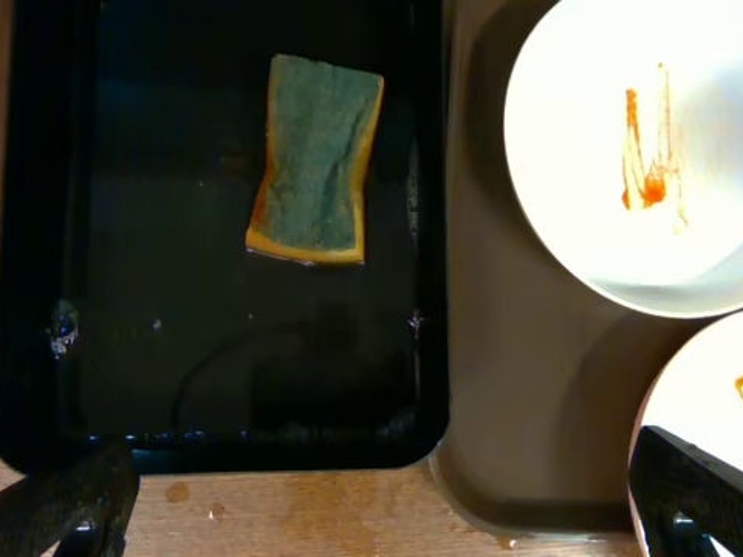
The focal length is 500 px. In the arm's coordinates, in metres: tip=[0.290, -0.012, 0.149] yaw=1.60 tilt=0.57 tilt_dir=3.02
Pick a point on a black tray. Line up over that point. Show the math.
Black tray: pixel (121, 356)
Spot straight below the gripper: (353, 381)
Error right in the image ~ -0.113 m
Error up in the image ~ 0.011 m
Image right, in the arm's axes = (cos(yaw), sin(yaw)) = (cos(1.60), sin(1.60)) = (-0.029, 1.000)
Image up, in the arm's axes = (-sin(yaw), cos(yaw)) = (-1.000, -0.029)
Move = error right * image right + error up * image up = -0.113 * (-0.029, 1.000) + 0.011 * (-1.000, -0.029) = (-0.008, -0.113) m
Target = tip + move = (0.290, -0.012) + (-0.008, -0.113) = (0.282, -0.125) m
Length of the move = sqrt((-0.008)**2 + (-0.113)**2) = 0.113 m
Already lined up (within 0.02 m)? 0.113 >= 0.02, so no
